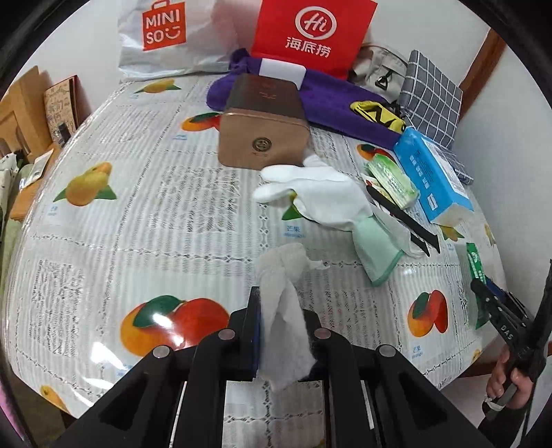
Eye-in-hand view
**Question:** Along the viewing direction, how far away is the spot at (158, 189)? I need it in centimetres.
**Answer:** 17.3

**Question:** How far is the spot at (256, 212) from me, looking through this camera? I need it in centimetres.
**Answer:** 18.3

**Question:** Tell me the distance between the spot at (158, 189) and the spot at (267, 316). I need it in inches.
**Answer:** 6.1

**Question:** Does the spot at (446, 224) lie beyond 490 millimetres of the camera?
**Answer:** No

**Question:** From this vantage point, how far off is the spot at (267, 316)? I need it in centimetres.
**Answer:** 8.9

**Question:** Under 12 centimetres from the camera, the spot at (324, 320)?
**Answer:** No

